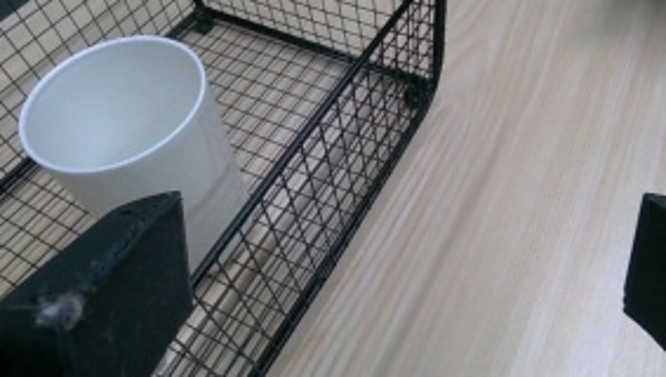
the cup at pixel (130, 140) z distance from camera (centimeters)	25.5
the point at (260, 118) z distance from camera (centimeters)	33.2
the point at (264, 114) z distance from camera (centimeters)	33.4
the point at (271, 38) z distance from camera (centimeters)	38.1
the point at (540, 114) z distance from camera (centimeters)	31.9
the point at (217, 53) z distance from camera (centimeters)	37.7
